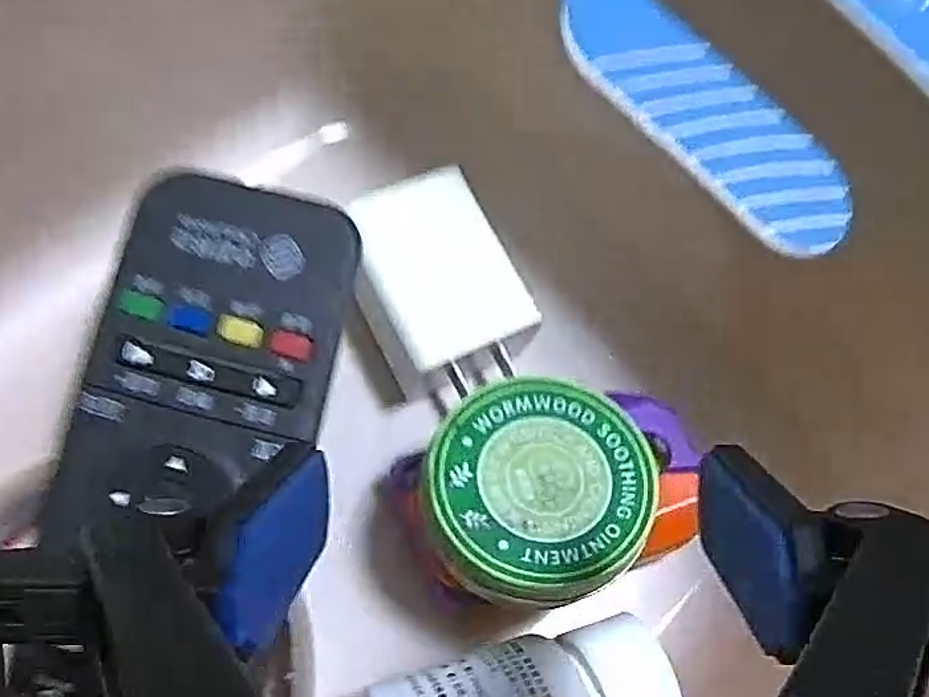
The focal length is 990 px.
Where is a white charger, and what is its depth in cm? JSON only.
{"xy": [439, 288], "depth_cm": 23.5}
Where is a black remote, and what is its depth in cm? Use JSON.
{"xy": [216, 343], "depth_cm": 18.7}
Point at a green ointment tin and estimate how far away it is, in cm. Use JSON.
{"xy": [540, 486], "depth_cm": 19.6}
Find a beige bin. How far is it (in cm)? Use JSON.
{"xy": [1, 48], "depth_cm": 17.5}
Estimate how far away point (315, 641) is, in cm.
21.0
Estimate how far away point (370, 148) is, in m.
0.274
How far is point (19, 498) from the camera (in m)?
0.192
